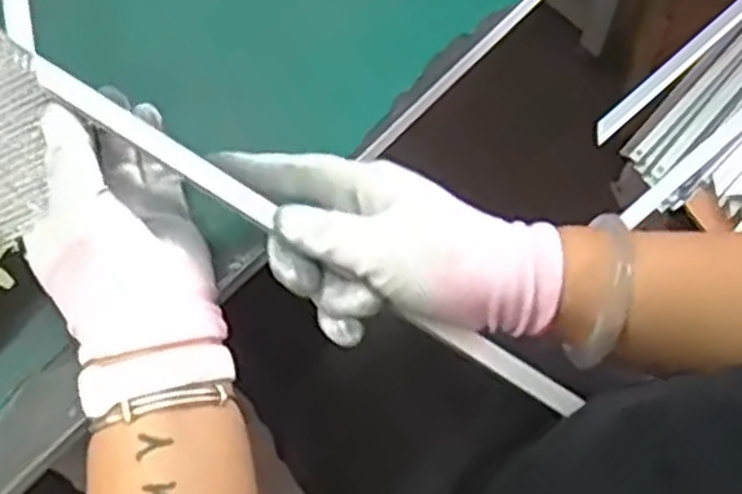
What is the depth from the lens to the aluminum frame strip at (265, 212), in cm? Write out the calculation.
Edges: (31, 65), (574, 409)
Physical size parallel to the image plane ~ 31.4 cm
Apparent size = sqrt((574 - 31)**2 + (409 - 65)**2) = 643 px
Focal length ~ 890 px
Depth = focal length * physical size / apparent size = 890 * 31.4 / 643 = 43.5 cm
